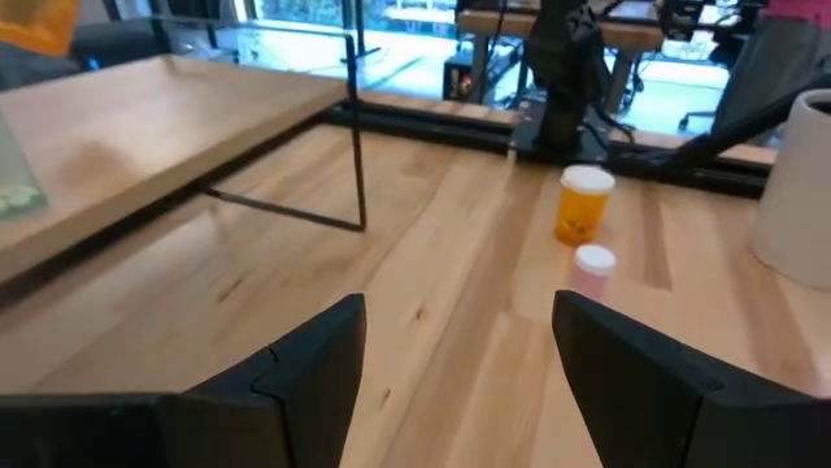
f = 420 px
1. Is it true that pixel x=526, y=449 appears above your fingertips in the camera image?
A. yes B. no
B
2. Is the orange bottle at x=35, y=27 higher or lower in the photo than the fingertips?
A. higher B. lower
A
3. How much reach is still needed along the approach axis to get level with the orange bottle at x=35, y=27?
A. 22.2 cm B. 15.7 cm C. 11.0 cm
B
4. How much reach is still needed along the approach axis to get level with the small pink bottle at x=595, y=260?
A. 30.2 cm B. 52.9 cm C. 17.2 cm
C
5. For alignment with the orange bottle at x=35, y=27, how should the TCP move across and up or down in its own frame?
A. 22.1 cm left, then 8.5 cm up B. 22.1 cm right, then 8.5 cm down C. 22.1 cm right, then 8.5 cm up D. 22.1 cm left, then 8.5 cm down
A
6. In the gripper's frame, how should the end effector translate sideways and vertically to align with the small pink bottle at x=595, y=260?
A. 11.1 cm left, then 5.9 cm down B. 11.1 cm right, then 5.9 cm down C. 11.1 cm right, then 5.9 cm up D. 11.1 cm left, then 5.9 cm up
B
